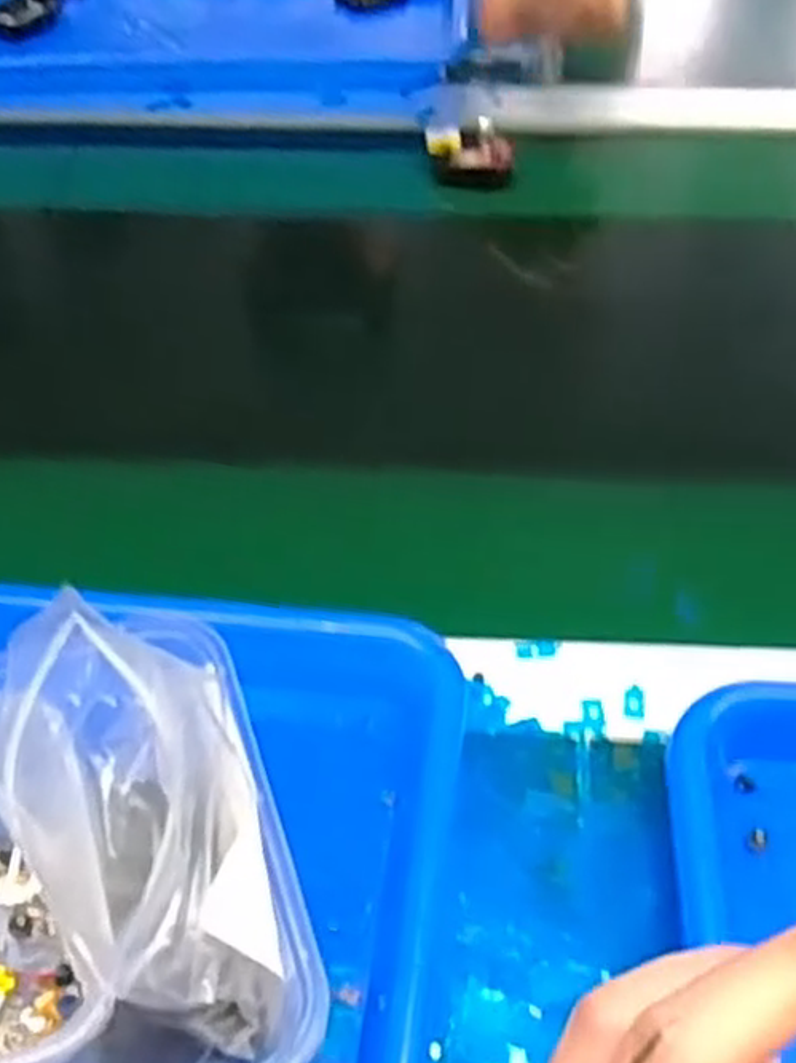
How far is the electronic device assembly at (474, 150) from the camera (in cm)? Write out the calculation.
Edges: (426, 154), (514, 154)
Actual size ~ 5.0 cm
Size in the image = 514 - 426 = 88 px
Focal length ~ 1110 px
Distance from the camera = focal length * actual size / size in the image = 1110 * 5.0 / 88 = 63.1 cm
